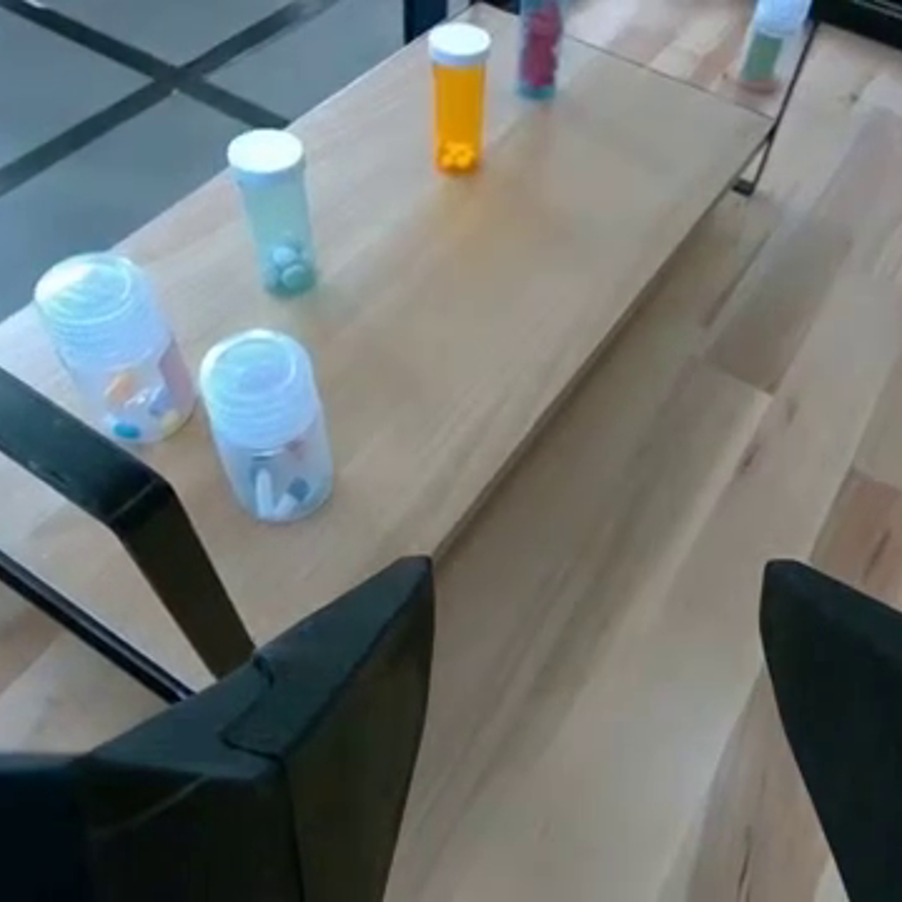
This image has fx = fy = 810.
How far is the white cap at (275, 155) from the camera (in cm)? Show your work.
Physical size ≈ 2.6 cm
Endpoints: (229, 155), (304, 155)
Size in pixels = 304 - 229 = 75 px
Distance from the camera = focal length · physical size / size in pixels = 810 · 2.6 / 75 = 28.1 cm
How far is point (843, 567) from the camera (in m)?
0.33
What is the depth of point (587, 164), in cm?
39.8
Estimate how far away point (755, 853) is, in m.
0.26
